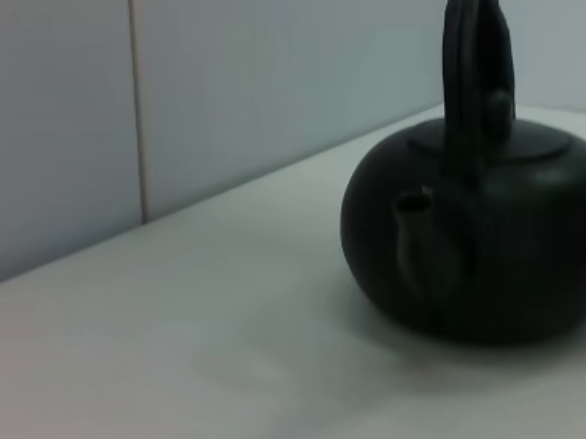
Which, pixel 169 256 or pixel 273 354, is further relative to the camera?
pixel 169 256

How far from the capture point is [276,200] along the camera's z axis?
62.1cm

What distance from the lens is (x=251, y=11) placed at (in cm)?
62.1

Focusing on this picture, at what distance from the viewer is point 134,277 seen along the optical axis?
50.7 centimetres

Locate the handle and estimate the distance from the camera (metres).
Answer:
(474, 61), 0.390 metres

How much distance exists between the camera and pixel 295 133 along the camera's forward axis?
2.263ft

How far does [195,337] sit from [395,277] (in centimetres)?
9.9

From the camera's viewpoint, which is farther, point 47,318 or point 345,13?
point 345,13

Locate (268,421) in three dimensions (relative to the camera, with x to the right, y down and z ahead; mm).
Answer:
(-9, 79, 374)

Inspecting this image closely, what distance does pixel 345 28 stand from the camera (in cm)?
71.0

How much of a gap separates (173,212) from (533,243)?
0.28 metres

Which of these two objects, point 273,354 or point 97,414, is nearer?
point 97,414

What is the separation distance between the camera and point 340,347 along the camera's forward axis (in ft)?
1.41

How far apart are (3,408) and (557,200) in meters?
0.24

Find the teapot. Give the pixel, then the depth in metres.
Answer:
[490, 232], 0.391 metres

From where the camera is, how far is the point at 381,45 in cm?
75.6

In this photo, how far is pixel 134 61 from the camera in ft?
1.80

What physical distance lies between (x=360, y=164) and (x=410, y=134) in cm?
2.7

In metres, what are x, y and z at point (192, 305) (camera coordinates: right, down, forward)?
(-0.050, 0.043, 0.473)
